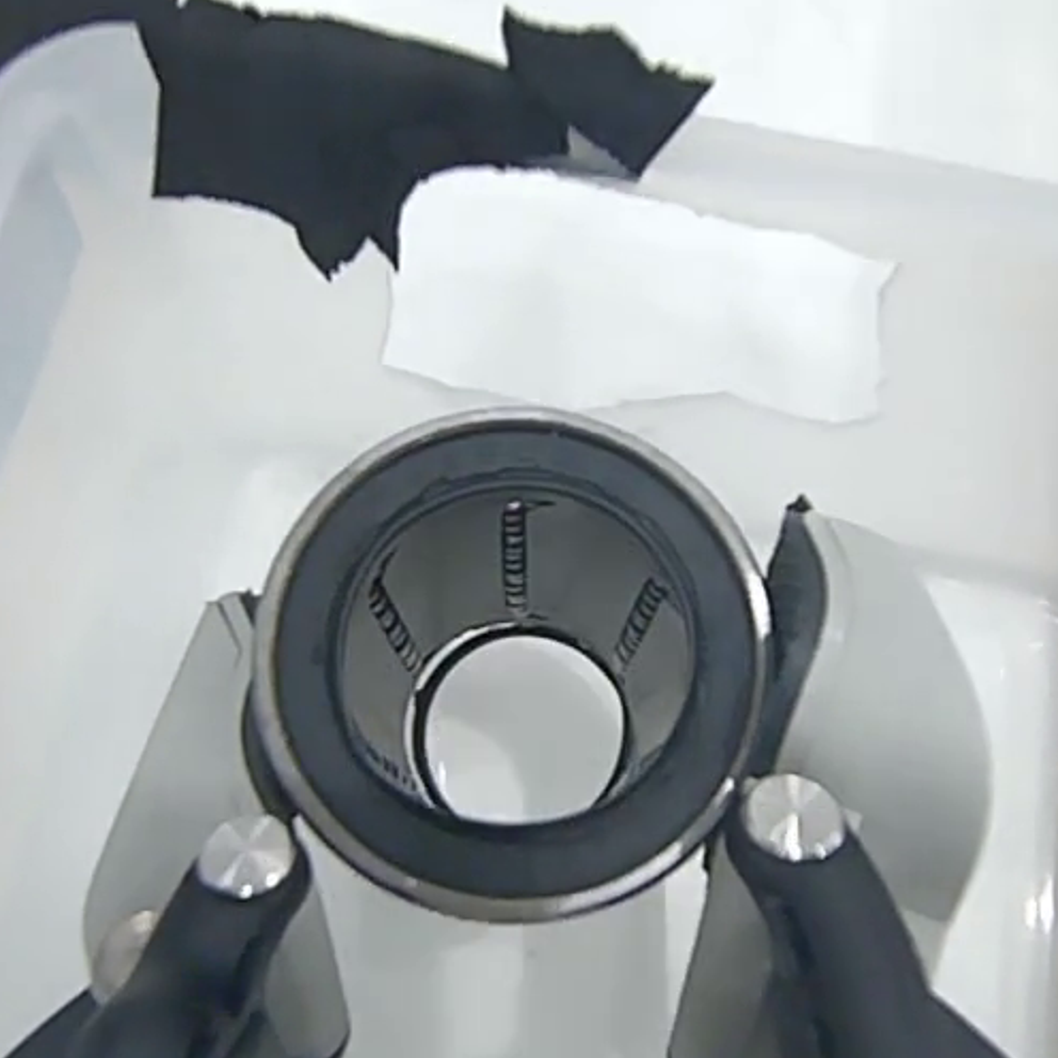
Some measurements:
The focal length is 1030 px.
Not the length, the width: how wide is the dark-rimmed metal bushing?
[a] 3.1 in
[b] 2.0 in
[b] 2.0 in
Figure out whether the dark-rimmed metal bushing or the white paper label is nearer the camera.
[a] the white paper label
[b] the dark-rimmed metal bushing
[b] the dark-rimmed metal bushing
